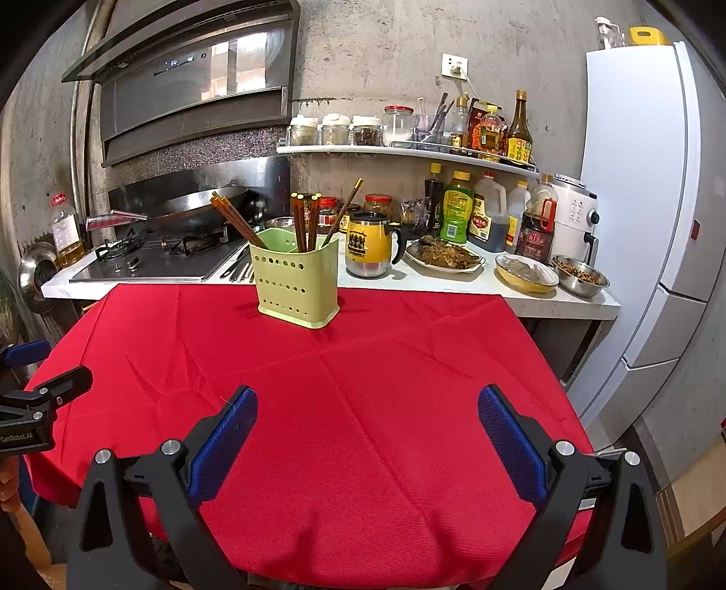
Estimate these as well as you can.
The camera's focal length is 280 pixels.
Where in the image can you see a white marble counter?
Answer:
(x=436, y=284)
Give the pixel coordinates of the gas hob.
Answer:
(x=154, y=263)
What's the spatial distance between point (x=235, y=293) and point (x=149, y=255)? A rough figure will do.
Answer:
Estimated: 49 centimetres.
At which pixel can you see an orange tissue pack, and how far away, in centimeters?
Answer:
I don't see the orange tissue pack anywhere in the frame.
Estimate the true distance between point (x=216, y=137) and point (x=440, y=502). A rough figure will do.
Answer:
Just about 112 centimetres.
